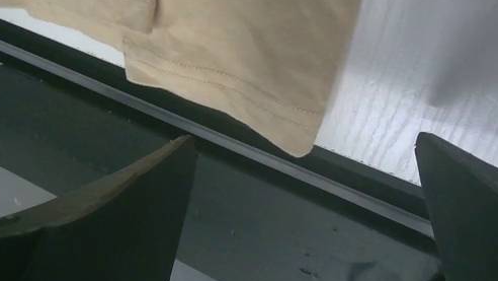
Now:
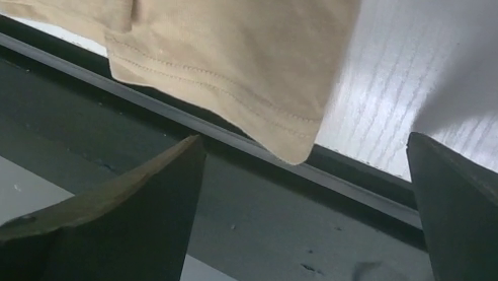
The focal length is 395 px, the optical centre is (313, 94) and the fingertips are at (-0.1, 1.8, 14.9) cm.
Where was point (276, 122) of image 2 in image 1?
[283, 116]
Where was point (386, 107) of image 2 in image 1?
[378, 106]
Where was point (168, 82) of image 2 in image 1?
[181, 83]
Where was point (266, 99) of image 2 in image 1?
[273, 95]
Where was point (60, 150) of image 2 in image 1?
[66, 160]
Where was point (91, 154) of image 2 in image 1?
[97, 163]
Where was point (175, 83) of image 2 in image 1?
[187, 84]
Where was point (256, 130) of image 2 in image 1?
[263, 125]
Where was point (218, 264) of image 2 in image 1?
[215, 272]
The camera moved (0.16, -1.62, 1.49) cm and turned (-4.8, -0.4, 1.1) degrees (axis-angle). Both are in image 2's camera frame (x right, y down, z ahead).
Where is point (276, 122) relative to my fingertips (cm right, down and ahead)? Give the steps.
Match in image 1: (283, 116)
Lens distortion: small
Corrected for the turn = (283, 116) rotated by (4.8, 0.4, -1.1) degrees = (286, 83)
Parallax in y = 83 − 122 = -39 px
Pixels from centre = 83 − 94 = -11 px
Depth = (focal length × move down − pixels from centre × move ahead) / parallax = (395 × (-1.62) − (-11) × 1.49) / (-39) = (-639.9 − (-16.39)) / (-39) = -623.51 / (-39) = 16.0 cm
Right of the camera = (x − centre x) × depth / focal length = (276 − 313) × 16.0 / 395 = -1.5 cm
Down from the camera = (y − centre y) × depth / focal length = (122 − 94) × 16.0 / 395 = 1.1 cm
Offset = (right, down, depth) − fingertips = (-1.5, 1.1, 16.0) − (-0.1, 1.8, 14.9) = (-1.4, -0.7, 1.1) cm
Would closing now pinch that exact spot? maybe
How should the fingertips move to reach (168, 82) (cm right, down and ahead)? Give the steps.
Match in image 1: (181, 83)
Lens distortion: small
Corrected for the turn = (181, 83) rotated by (4.8, 0.4, -1.1) degrees = (183, 52)
Parallax in y = 52 − 82 = -30 px
Pixels from centre = 52 − 94 = -42 px
Depth = (focal length × move down − pixels from centre × move ahead) / parallax = (395 × (-1.62) − (-42) × 1.49) / (-30) = (-639.9 − (-62.58)) / (-30) = -577.32 / (-30) = 19.2 cm
Right of the camera = (x − centre x) × depth / focal length = (168 − 313) × 19.2 / 395 = -7.0 cm
Down from the camera = (y − centre y) × depth / focal length = (82 − 94) × 19.2 / 395 = -0.6 cm
Offset = (right, down, depth) − fingertips = (-7.0, -0.6, 19.2) − (-0.1, 1.8, 14.9) = (-6.9, -2.4, 4.3) cm
Would closing now pinch that exact spot? no
